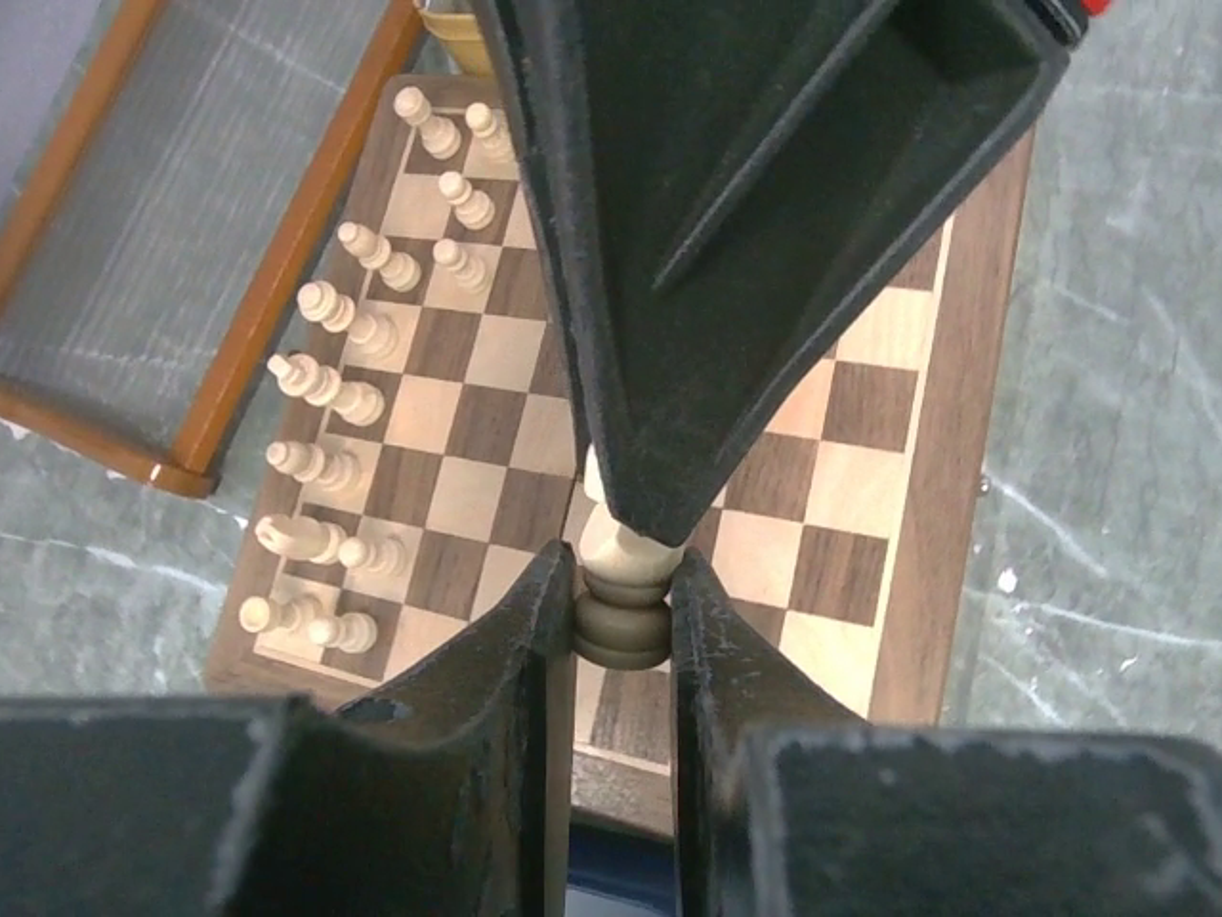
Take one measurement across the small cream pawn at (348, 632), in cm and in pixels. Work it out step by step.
True size ≈ 2.6 cm
Opposite edges: (306, 632), (375, 632)
Size in the image = 375 - 306 = 69 px
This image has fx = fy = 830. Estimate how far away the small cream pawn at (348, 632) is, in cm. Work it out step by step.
Distance = focal length · true size / size in the image = 830 · 2.6 / 69 = 31.3 cm
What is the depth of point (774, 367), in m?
0.12
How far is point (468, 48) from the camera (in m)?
0.36
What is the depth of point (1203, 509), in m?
0.28
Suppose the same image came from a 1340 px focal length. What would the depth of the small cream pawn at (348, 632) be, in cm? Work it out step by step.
Distance = focal length · true size / size in the image = 1340 · 2.6 / 69 = 50.5 cm
